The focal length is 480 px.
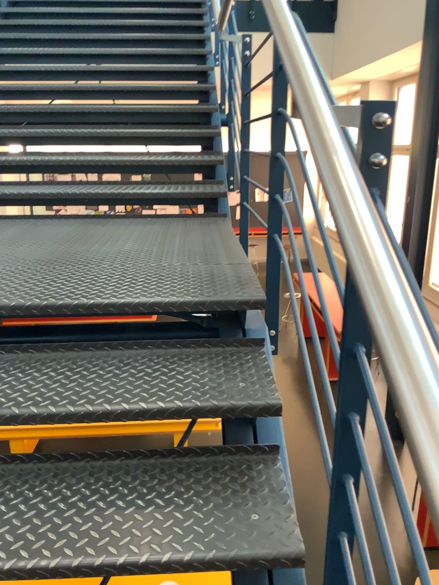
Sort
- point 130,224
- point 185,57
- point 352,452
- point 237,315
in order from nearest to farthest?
point 352,452, point 237,315, point 130,224, point 185,57

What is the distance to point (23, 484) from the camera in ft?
3.76

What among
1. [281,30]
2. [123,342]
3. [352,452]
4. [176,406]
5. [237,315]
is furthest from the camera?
[237,315]

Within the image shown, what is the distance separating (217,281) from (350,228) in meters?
1.13

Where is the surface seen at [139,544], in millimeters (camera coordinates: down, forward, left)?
(526, 988, 161)

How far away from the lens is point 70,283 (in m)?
1.57

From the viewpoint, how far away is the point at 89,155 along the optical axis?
331 centimetres

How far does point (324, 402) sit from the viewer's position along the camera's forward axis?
110 cm

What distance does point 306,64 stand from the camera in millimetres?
713

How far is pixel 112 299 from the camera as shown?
144 centimetres

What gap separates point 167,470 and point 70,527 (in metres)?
0.26

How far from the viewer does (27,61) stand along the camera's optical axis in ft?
13.6

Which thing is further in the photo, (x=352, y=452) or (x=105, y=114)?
(x=105, y=114)

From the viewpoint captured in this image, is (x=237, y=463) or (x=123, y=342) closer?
(x=237, y=463)

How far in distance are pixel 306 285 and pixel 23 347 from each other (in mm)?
873

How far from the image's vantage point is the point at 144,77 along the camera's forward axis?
405 centimetres

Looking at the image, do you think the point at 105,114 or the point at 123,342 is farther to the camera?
the point at 105,114

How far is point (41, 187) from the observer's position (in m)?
3.09

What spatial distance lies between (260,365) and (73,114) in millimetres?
2924

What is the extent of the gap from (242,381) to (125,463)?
1.19 ft

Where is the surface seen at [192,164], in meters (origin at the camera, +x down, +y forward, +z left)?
(-0.82, 3.27, 0.18)

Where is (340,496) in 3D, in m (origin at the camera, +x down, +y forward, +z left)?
(0.41, 0.94, -0.24)

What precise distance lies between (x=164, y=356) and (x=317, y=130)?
0.98m
